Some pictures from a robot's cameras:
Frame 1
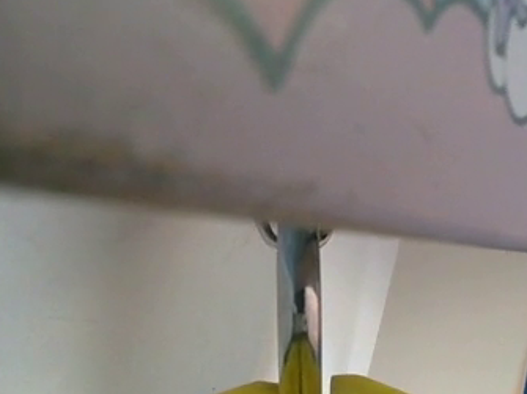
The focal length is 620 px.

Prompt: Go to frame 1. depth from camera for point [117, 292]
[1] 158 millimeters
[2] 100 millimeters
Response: 1

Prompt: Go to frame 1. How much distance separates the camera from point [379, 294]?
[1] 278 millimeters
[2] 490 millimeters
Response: 2

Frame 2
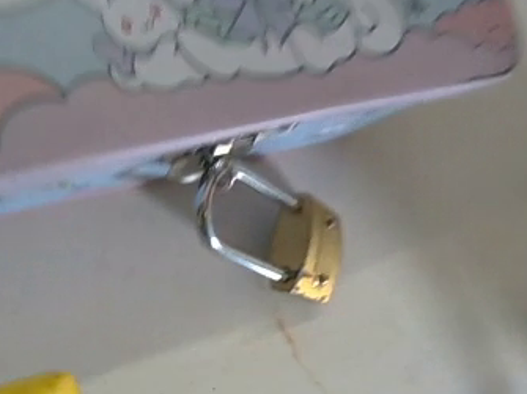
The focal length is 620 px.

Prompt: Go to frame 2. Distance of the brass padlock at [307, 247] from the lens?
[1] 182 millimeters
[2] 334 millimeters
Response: 1

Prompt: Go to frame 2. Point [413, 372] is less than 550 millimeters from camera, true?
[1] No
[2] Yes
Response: 2

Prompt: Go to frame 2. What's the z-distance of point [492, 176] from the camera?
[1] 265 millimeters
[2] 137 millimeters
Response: 1

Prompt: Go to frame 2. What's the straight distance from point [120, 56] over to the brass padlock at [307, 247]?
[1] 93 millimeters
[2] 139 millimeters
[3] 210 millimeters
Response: 1

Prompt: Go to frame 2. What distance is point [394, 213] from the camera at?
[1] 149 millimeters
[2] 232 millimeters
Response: 2

